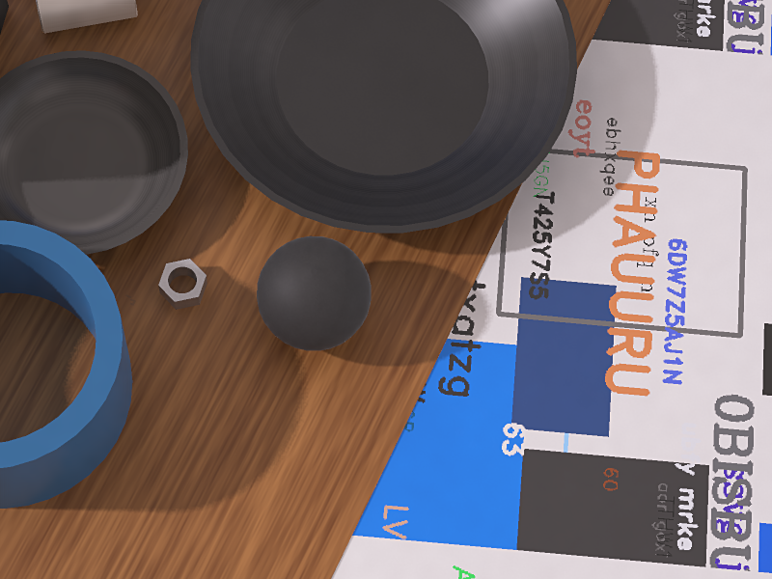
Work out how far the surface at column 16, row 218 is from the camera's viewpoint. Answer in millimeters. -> Around 867 mm
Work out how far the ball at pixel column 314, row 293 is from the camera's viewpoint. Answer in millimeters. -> Around 823 mm
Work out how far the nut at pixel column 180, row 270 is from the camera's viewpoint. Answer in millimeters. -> Around 865 mm
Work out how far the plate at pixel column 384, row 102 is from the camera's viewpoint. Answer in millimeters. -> Around 895 mm
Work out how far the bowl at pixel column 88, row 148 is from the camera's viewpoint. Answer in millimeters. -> Around 883 mm
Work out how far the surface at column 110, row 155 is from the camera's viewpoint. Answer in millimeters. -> Around 882 mm
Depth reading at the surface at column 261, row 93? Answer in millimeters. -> Around 890 mm
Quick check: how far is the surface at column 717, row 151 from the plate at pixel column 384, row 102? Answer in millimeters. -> Around 133 mm
